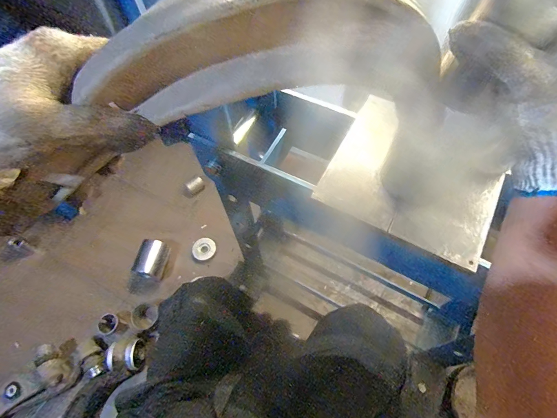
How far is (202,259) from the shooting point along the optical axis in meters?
1.001

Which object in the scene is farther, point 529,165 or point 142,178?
point 142,178

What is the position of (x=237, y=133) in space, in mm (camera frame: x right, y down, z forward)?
(-68, -124, 523)

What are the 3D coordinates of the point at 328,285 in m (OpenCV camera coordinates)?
(0.150, 0.230, 0.960)

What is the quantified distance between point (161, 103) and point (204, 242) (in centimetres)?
86.1

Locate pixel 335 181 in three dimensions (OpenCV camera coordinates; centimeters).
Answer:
(7.3, -3.5, 40.7)

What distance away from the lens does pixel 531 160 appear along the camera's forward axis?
0.227 metres

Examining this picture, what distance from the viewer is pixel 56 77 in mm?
191

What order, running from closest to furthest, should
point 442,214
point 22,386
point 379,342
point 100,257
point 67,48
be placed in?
point 67,48 → point 442,214 → point 379,342 → point 22,386 → point 100,257

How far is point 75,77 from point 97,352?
2.949ft

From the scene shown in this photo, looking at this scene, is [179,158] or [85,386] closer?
[85,386]

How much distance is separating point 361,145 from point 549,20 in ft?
0.795

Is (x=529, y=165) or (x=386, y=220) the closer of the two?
(x=529, y=165)

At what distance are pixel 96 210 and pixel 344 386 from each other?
0.989m

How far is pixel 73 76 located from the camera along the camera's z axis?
196mm

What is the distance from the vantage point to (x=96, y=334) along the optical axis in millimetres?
883

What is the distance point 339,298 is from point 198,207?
1.809 feet

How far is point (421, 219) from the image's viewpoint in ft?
1.239

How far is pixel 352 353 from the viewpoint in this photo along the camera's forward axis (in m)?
0.591

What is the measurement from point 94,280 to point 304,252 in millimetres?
714

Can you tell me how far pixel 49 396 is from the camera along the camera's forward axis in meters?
0.812

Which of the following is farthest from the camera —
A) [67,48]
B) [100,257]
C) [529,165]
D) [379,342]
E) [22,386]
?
[100,257]

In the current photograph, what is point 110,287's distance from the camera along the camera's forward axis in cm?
107.0
